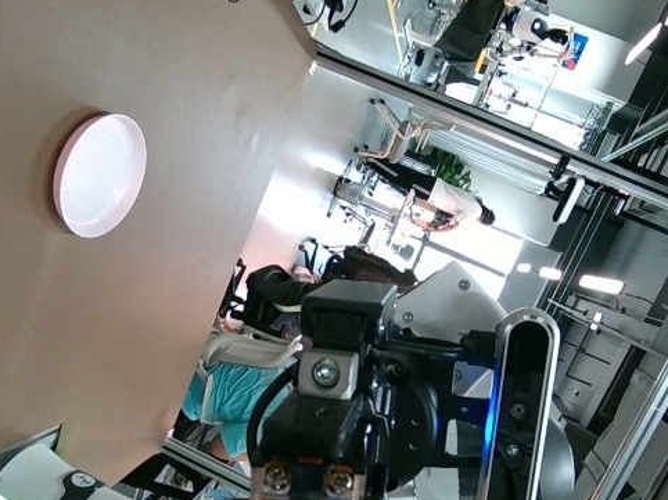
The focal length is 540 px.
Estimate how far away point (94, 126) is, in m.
0.718
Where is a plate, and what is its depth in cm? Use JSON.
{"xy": [103, 159], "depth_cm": 77.4}
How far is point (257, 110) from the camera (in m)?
1.212
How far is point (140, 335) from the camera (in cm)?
113.4
